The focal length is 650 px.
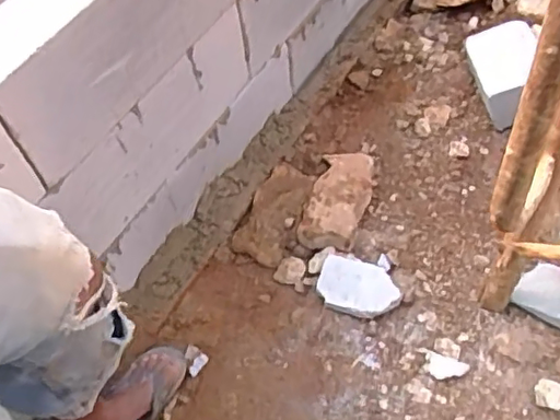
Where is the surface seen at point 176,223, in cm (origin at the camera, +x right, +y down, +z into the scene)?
(-20.3, 2.7, 128.0)

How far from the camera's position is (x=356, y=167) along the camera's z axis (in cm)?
134.0

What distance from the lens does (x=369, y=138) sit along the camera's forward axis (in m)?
1.49

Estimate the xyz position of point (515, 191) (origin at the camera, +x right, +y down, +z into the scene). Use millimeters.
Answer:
(204, -16, 557)

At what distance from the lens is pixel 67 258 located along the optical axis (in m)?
0.69

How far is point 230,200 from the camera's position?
1.40 metres

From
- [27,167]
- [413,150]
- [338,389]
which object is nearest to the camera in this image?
[27,167]

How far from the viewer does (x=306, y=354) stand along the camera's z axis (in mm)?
1173

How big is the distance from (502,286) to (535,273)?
0.385 feet

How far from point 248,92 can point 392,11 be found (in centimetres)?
69.7

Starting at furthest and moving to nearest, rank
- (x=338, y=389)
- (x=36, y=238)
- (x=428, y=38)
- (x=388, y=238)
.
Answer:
(x=428, y=38)
(x=388, y=238)
(x=338, y=389)
(x=36, y=238)

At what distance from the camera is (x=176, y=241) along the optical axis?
1.33 m

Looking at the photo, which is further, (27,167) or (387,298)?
(387,298)

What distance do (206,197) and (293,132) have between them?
0.916 ft

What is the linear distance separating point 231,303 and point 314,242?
0.700 feet

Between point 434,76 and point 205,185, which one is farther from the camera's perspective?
point 434,76

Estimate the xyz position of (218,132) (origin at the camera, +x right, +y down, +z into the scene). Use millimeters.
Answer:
(-124, -155, 1309)

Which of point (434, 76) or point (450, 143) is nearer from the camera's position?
point (450, 143)

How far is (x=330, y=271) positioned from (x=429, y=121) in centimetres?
44.8

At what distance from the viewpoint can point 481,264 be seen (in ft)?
3.96

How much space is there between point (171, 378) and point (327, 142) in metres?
0.66

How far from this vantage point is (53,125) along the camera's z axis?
0.90m

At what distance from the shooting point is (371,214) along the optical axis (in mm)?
1353
